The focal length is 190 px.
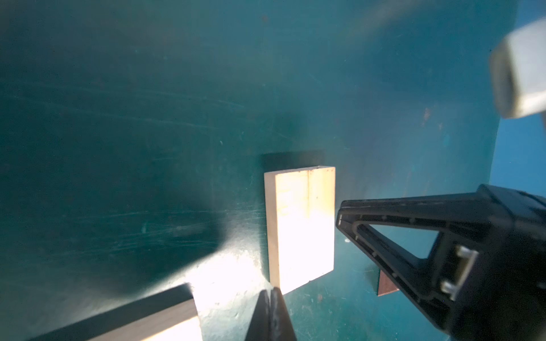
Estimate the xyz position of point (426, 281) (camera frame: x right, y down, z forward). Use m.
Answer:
(0.089, 0.048, 0.106)

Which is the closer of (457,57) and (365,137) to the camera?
(365,137)

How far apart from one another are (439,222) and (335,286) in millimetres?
105

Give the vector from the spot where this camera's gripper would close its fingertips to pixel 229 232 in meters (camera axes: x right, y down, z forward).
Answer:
(-0.023, -0.026, 0.022)

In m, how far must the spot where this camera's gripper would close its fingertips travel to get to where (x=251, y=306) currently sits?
0.046

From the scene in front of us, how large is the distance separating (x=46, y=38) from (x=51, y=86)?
0.050 ft

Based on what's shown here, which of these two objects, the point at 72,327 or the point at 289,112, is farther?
the point at 289,112

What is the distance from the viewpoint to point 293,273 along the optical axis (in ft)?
0.418

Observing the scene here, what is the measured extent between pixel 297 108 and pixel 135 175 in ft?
0.328

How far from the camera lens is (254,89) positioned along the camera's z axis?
0.364 ft

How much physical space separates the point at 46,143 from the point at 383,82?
22.1 centimetres

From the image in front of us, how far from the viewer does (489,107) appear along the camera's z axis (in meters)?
0.307

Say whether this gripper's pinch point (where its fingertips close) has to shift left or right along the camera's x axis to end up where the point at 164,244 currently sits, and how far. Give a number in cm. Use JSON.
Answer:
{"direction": "left", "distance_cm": 5.3}

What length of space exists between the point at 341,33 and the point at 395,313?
0.962 feet

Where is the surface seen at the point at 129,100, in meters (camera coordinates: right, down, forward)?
(-0.061, -0.037, 0.084)

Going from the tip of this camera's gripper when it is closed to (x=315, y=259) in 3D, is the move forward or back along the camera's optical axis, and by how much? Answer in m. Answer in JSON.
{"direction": "forward", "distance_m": 0.042}

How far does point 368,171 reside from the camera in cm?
17.6

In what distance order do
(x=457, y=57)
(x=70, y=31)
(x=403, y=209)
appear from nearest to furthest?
1. (x=70, y=31)
2. (x=403, y=209)
3. (x=457, y=57)

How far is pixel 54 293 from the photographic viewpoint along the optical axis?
8.0 centimetres

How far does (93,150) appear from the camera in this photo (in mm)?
80

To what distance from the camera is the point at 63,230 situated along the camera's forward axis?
0.259 ft

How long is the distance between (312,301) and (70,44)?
201 millimetres

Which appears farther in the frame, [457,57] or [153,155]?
[457,57]

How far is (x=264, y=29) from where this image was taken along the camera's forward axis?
109 millimetres

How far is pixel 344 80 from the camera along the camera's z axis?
14.5 cm

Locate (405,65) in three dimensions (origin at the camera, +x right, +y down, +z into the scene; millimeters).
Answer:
(130, -110, 181)

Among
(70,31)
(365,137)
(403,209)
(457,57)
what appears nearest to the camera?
(70,31)
